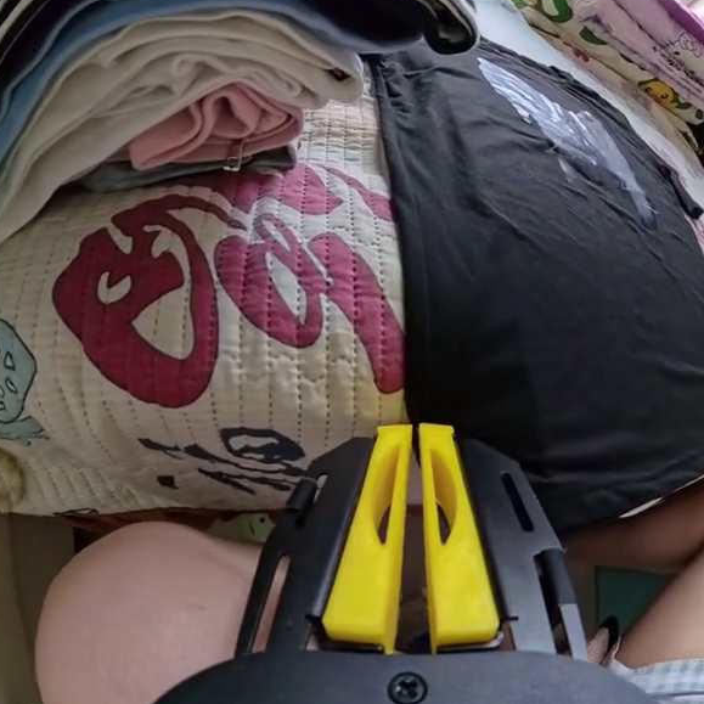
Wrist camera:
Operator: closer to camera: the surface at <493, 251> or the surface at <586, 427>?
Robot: The surface at <586, 427>
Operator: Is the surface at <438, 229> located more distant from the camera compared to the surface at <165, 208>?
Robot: Yep
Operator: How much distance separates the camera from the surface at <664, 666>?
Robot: 22 cm
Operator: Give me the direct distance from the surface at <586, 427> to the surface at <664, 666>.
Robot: 51 cm
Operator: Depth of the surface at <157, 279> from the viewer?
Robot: 22 cm
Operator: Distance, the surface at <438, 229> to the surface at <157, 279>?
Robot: 22 cm
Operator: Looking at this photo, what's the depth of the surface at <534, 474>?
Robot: 22 cm
